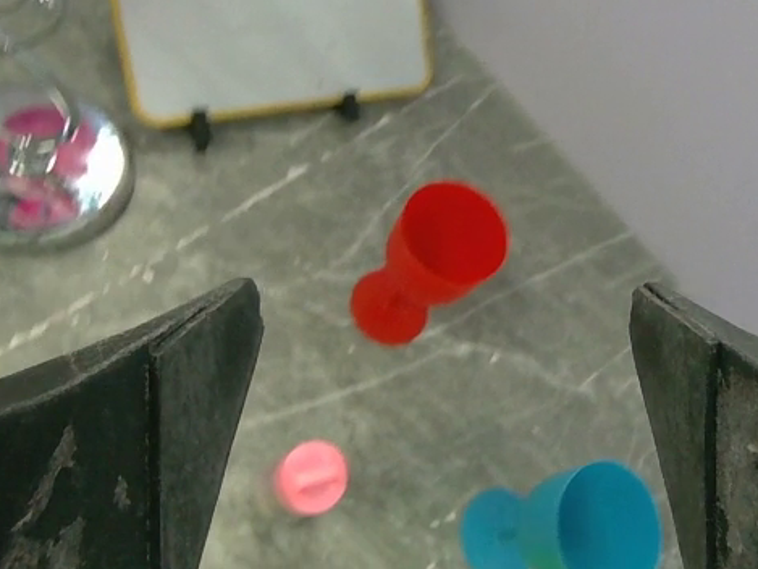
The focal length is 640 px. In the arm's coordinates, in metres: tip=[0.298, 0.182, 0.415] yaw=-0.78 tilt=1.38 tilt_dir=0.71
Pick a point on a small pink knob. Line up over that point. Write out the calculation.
Small pink knob: pixel (312, 477)
Where the gripper would land: (248, 465)
Offset right in the image ~ 0.025 m
Offset up in the image ~ -0.018 m
Image right, in the arm's axes = (cos(yaw), sin(yaw)) = (cos(-0.78), sin(-0.78)) = (0.711, -0.703)
Image up, in the arm's axes = (-sin(yaw), cos(yaw)) = (0.703, 0.711)
Move = offset right * image right + offset up * image up = 0.025 * (0.711, -0.703) + (-0.018) * (0.703, 0.711) = (0.005, -0.030) m
Goal = tip + move = (0.298, 0.182) + (0.005, -0.030) = (0.303, 0.152) m
Distance to move = sqrt(0.005**2 + (-0.030)**2) = 0.030 m
Lined up already (within 0.02 m)? 0.030 >= 0.02, so no
